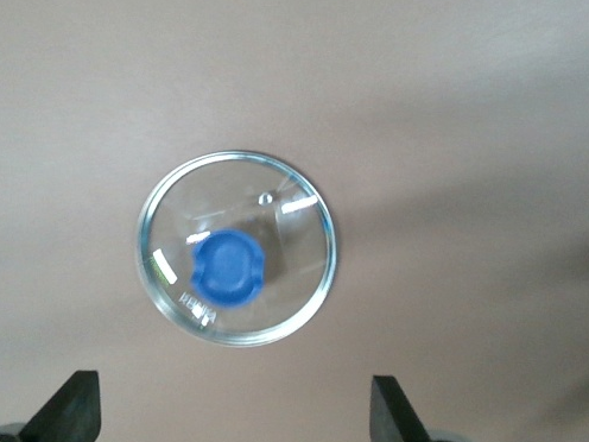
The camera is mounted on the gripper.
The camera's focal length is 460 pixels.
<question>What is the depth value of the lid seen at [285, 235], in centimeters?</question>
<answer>around 39.9 centimeters</answer>
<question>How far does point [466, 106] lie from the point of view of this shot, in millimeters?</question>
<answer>around 378 millimeters</answer>
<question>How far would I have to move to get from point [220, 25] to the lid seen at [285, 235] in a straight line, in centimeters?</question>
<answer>around 18.0 centimeters</answer>
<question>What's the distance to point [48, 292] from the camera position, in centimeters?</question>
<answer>around 40.9 centimeters</answer>
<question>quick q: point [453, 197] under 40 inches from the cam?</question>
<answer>yes</answer>
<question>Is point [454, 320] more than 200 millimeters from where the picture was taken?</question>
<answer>yes</answer>
